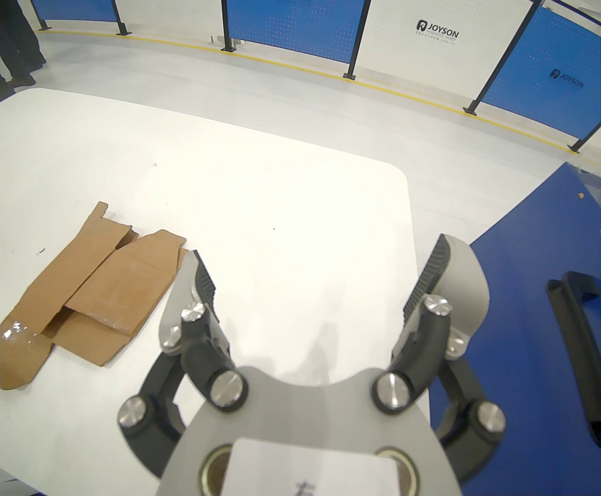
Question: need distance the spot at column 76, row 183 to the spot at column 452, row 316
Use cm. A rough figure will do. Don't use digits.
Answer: fifty-two centimetres

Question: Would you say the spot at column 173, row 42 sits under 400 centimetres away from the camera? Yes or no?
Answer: yes

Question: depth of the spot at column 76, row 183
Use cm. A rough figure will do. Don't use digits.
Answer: thirty-four centimetres

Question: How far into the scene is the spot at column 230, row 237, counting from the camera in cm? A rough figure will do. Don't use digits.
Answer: thirty-three centimetres

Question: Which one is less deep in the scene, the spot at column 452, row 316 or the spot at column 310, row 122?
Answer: the spot at column 452, row 316

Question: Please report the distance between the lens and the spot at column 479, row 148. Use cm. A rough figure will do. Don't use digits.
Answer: two hundred five centimetres

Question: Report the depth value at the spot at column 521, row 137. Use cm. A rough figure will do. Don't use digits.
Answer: two hundred thirty-six centimetres

